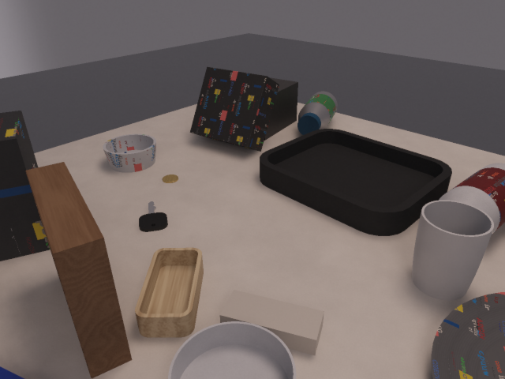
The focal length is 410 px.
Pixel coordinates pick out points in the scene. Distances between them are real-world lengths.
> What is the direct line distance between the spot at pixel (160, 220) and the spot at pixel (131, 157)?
12 centimeters
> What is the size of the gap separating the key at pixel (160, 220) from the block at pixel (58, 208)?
6 centimeters
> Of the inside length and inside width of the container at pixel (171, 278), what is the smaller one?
3 centimeters
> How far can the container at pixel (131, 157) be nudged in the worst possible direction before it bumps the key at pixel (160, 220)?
8 centimeters
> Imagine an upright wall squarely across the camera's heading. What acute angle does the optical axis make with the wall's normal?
29°
